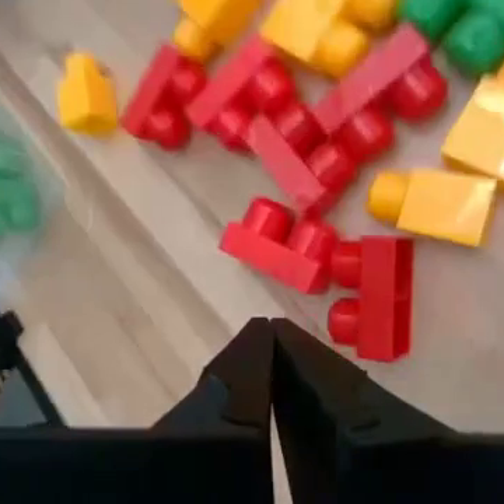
1. To swap the places of the green block at pixel (478,42) and the red block at pixel (286,249), which way in the image must the red block at pixel (286,249) move, right or left?
right
2. Printing this photo line by line beginning at the top, would the green block at pixel (478,42) start printing earlier than the red block at pixel (286,249)?
yes
